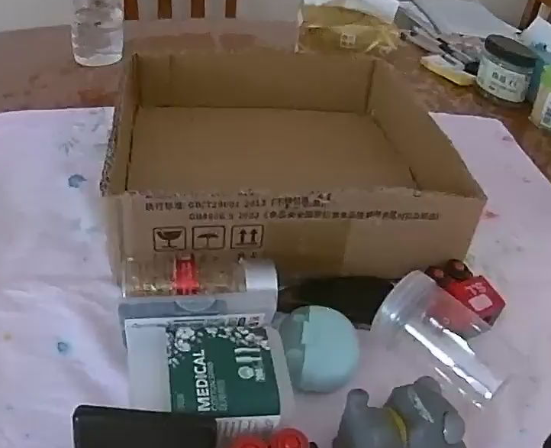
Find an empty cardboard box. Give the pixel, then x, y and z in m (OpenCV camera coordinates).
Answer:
[315,222], at (0.025, -0.001, 0.355)

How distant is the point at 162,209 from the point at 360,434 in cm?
16.8

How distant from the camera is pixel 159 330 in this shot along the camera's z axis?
0.948ft

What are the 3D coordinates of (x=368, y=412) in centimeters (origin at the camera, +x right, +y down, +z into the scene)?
(5.0, 9.3, 27.6)

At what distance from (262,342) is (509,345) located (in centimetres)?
19.2

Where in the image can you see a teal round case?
(319, 348)

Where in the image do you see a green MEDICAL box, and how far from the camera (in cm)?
(223, 379), 27.2 cm

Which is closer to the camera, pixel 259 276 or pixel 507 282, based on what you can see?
pixel 259 276

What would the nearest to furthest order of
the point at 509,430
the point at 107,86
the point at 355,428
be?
the point at 355,428 → the point at 509,430 → the point at 107,86

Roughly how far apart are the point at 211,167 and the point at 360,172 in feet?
0.423

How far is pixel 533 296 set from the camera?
0.418 meters

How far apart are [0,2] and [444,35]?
3.479 feet

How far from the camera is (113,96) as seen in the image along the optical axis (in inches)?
23.12

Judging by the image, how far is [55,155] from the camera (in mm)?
480

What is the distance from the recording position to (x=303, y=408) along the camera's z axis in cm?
31.2

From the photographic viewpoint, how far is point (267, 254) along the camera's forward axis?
0.365m

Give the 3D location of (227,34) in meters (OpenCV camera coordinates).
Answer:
(-0.058, -0.267, 0.767)

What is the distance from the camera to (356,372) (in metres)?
0.338

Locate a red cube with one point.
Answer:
(472, 287)

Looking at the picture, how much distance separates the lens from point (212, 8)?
137.3 cm

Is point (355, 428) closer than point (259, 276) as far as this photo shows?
Yes
